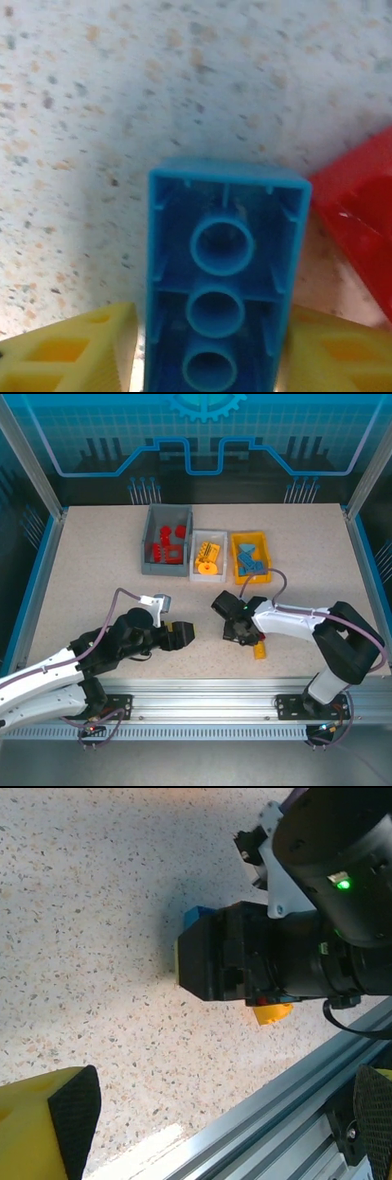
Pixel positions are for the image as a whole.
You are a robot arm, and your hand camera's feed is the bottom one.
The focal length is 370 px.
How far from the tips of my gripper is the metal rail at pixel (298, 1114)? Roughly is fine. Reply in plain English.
From the fingertips, the distance to the metal rail at pixel (298, 1114) comes to 30 cm.
